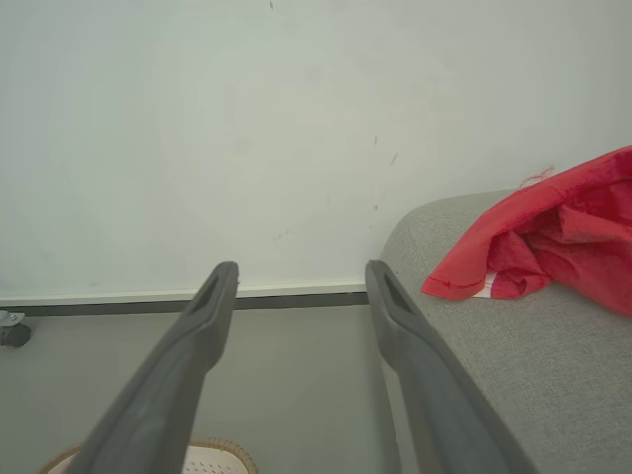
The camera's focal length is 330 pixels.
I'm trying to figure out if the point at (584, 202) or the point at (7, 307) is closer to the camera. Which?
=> The point at (584, 202).
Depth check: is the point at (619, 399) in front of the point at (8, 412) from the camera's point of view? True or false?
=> true
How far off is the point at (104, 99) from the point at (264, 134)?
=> ~27.6 centimetres
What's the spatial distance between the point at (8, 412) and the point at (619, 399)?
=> Around 92.7 centimetres.
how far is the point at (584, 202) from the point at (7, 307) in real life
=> My estimate is 114.4 centimetres.
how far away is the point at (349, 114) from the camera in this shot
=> Somewhere near 53.8 centimetres.
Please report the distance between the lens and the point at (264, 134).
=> Roughly 56.0 centimetres.
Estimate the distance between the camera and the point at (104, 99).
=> Roughly 54.4 centimetres from the viewpoint.
